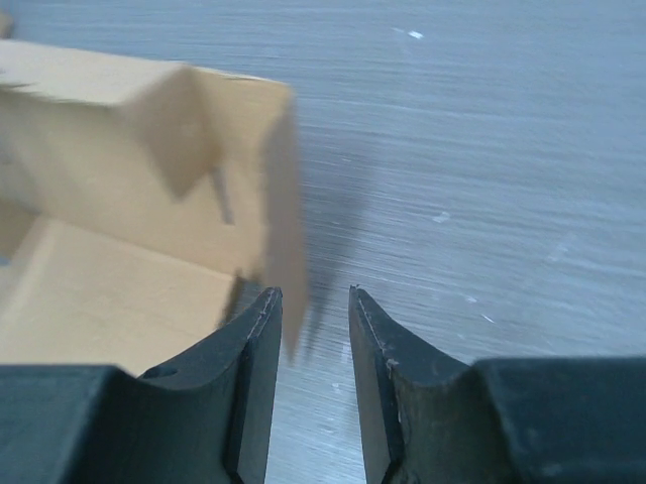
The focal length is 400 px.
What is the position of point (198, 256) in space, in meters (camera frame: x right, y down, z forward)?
(-0.105, 0.009, 0.348)

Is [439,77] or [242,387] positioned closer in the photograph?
[242,387]

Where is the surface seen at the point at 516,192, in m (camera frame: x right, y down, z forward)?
(0.165, -0.045, 0.327)

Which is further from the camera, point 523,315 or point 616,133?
point 616,133

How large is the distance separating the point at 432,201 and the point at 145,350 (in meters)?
0.277

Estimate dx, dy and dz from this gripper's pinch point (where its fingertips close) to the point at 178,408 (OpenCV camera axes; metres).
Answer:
(-0.015, 0.002, -0.101)

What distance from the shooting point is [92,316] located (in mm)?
362

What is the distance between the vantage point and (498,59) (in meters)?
0.379

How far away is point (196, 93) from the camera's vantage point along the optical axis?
0.692ft

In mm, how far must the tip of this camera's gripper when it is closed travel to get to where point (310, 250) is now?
194

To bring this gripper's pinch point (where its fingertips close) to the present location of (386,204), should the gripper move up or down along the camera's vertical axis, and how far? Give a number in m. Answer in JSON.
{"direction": "up", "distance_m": 0.055}

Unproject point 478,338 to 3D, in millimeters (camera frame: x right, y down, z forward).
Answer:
(119, 68, 291)

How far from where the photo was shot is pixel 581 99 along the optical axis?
1.134 ft

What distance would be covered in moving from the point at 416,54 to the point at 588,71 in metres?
0.156

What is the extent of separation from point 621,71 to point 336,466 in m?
0.409

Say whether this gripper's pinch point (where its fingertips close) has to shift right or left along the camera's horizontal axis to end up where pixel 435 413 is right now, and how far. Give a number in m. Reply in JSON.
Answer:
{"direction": "right", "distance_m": 0.016}

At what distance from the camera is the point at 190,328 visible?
1.110 ft

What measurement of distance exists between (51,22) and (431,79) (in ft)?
1.755

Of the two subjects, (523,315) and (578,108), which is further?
(578,108)

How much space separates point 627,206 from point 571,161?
2.11 inches

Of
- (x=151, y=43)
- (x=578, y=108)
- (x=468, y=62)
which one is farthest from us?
(x=151, y=43)

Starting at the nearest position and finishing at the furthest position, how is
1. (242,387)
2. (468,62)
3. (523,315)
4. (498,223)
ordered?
(242,387) < (523,315) < (498,223) < (468,62)

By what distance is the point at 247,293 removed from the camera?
34.0 cm

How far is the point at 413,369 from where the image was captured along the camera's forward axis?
72mm

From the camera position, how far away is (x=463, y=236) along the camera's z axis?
0.322 meters

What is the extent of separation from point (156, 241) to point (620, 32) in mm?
466

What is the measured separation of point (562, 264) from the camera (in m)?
0.299
